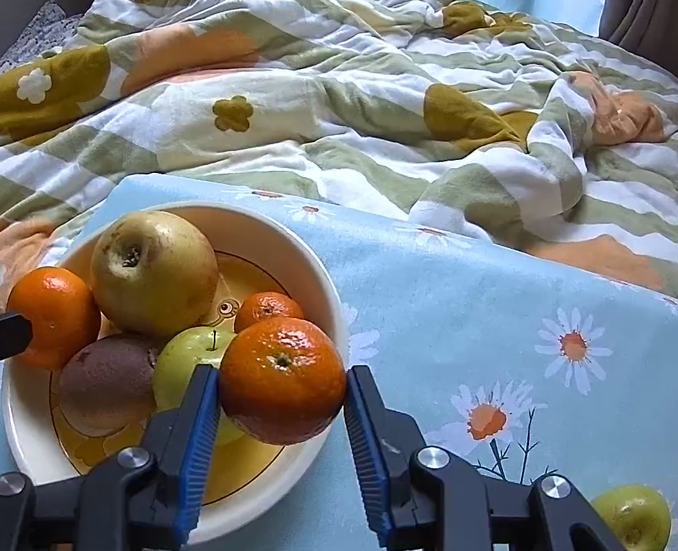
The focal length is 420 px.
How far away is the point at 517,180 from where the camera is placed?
0.446 m

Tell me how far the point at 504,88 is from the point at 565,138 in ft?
0.682

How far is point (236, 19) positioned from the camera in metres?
0.654

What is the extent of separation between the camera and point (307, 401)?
0.331ft

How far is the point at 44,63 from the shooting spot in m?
0.596

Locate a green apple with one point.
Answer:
(633,521)

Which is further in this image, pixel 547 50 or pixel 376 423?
pixel 547 50

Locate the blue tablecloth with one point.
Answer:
(517, 299)

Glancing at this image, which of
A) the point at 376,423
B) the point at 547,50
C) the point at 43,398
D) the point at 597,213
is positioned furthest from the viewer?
the point at 547,50

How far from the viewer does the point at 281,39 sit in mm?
712

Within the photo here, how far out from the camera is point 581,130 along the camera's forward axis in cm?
56.3

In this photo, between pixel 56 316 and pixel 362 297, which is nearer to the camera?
pixel 56 316

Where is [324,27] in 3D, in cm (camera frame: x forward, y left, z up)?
(72.1, 1.4, 48.3)

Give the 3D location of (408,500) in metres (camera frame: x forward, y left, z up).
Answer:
(0.069, -0.014, -0.041)

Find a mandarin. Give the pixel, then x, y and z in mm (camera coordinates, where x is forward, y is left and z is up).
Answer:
[281, 381], at (101, 14, -26)

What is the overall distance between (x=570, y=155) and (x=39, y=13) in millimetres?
1418

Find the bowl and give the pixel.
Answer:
(326,289)

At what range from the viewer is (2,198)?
546 millimetres

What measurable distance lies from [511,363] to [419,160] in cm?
41.6

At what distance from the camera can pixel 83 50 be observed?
0.609 metres

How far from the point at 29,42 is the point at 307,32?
32.29 inches
